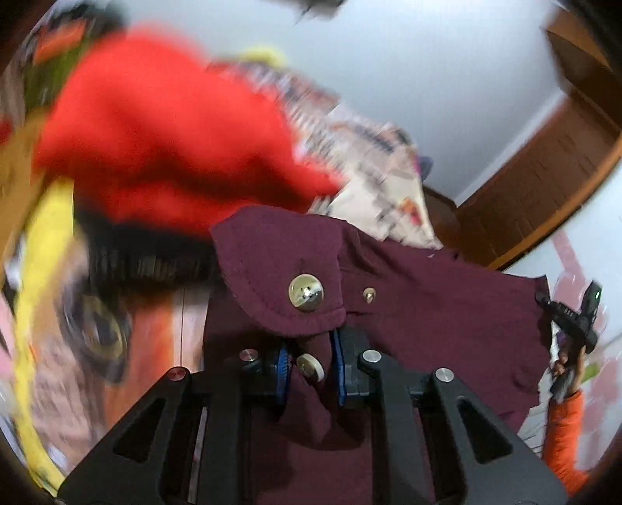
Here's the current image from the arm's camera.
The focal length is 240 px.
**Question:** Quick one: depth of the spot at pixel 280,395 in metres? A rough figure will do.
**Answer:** 0.07

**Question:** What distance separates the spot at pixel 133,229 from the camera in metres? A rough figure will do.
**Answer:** 0.13

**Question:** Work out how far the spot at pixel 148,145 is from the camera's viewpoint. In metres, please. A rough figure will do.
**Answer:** 0.10

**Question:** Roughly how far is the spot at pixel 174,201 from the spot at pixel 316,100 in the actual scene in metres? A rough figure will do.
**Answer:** 0.63

